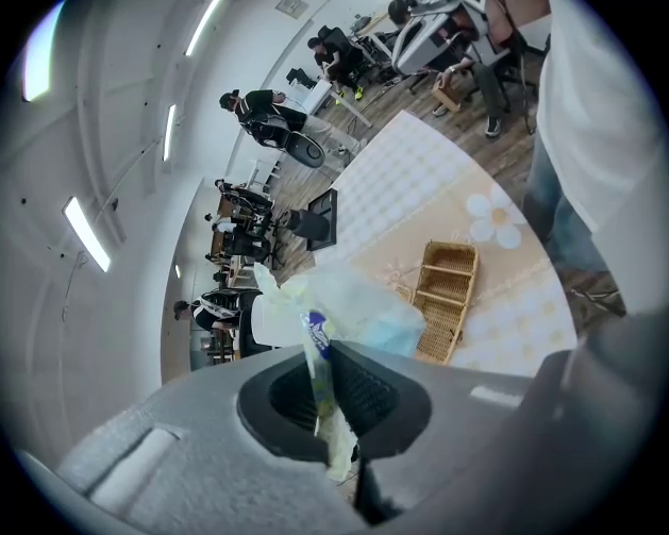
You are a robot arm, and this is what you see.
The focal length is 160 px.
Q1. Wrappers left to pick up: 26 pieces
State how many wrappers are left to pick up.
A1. 26 pieces

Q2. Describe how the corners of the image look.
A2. Dark, with fisheye vignetting

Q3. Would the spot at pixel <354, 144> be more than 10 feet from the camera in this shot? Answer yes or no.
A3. No.

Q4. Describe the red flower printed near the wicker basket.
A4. The large flower near the basket is white with a yellowish-orange center, not red.

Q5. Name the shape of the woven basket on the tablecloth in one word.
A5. Rectangular

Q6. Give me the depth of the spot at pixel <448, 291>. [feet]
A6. 1.3 feet.

